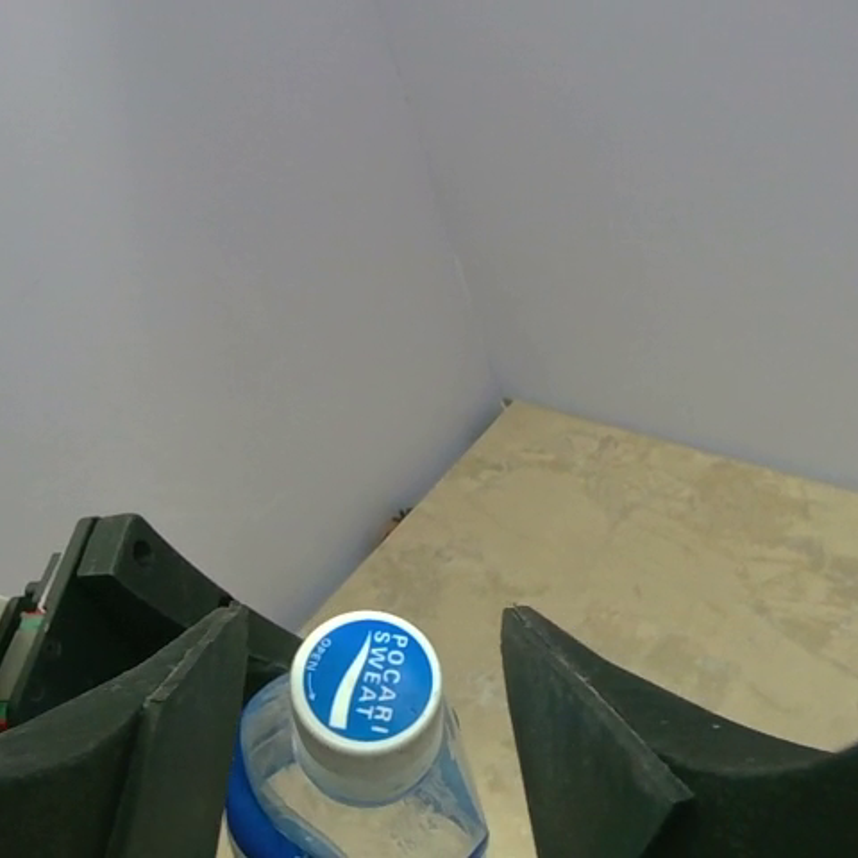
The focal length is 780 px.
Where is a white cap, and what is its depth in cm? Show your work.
Position in the image: (363, 678)
Edge pixels: (360, 611), (374, 804)
Size in pixels = √((374 − 360)² + (804 − 611)²) = 194 px
Physical size ≈ 3.8 cm
Distance from the camera = focal length × physical size ÷ size in pixels = 780 × 3.8 ÷ 194 = 15.3 cm
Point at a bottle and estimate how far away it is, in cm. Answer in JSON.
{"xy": [347, 773], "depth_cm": 14.7}
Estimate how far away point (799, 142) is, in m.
0.558
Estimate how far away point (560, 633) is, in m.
0.120
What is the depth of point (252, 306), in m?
0.729
